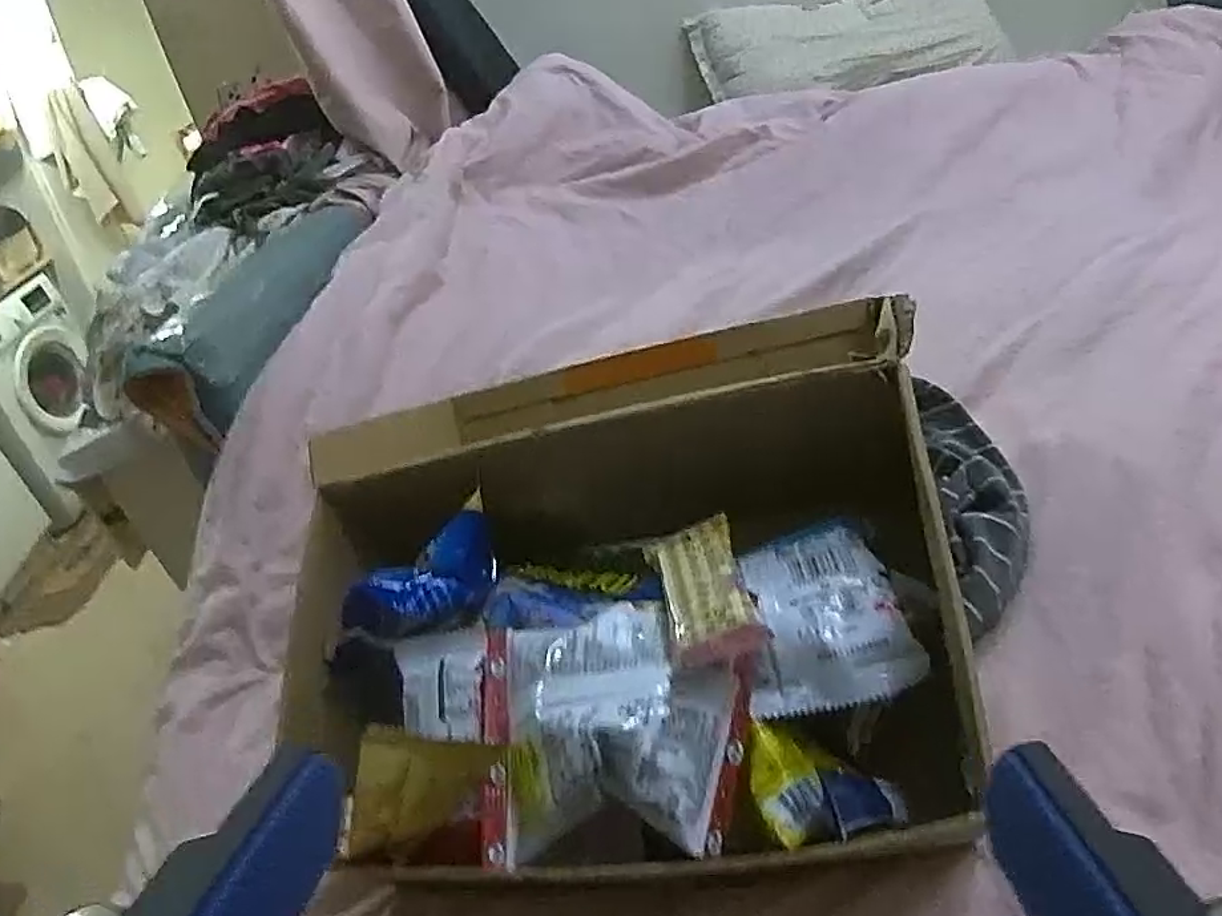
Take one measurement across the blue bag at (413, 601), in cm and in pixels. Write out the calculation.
Actual span ≈ 6.9 cm
Endpoints: (369, 635), (491, 543)
Span in pixels = √((491 − 369)² + (635 − 543)²) = 153 px
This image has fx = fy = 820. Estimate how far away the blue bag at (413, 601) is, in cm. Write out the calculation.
Distance from the camera = focal length × actual span ÷ span in pixels = 820 × 6.9 ÷ 153 = 37.0 cm
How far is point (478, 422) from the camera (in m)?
0.546
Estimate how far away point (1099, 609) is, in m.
0.357
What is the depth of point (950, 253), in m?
0.669
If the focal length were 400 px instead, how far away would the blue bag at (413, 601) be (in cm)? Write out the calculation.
Distance from the camera = focal length × actual span ÷ span in pixels = 400 × 6.9 ÷ 153 = 18.0 cm
